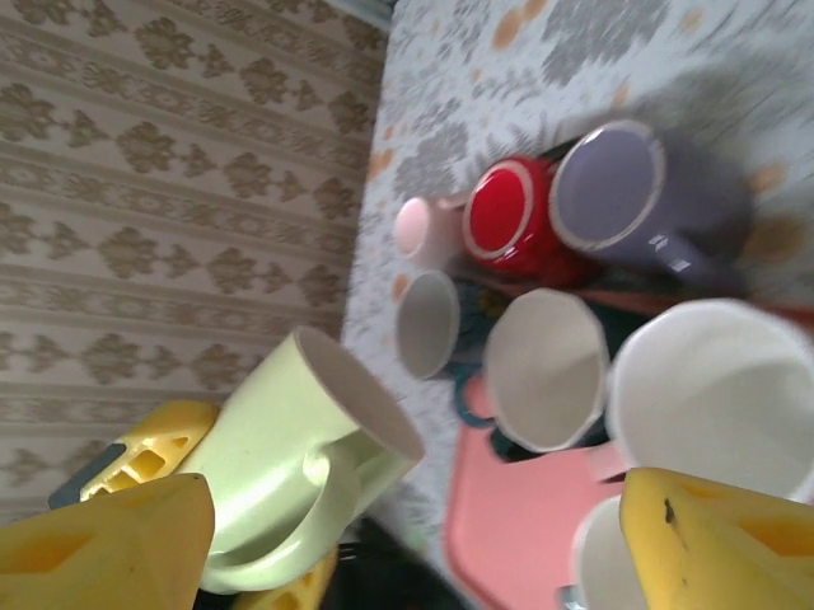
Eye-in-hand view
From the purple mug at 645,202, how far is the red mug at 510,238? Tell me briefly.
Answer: Around 98 mm.
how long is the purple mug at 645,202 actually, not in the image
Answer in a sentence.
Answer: It comes to about 116 mm.
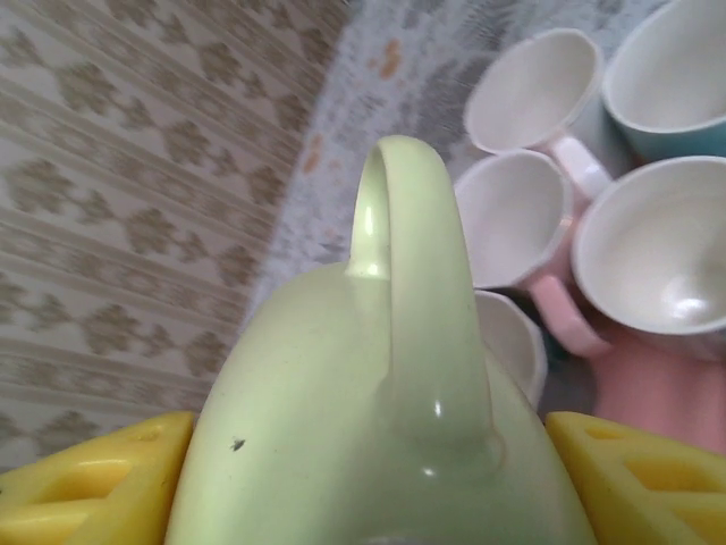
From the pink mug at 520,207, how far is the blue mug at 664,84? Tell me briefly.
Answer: Around 96 mm.
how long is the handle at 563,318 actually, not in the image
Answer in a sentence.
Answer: It comes to about 45 mm.
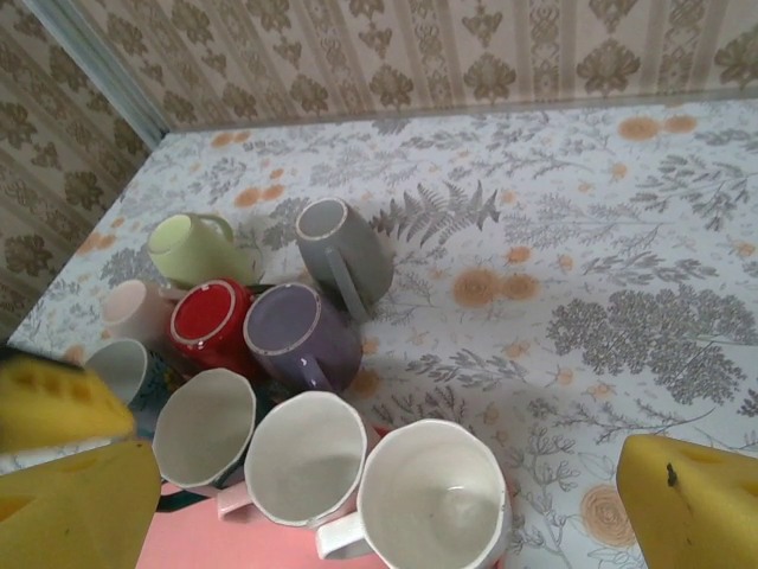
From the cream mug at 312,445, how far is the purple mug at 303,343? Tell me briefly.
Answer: Around 80 mm.
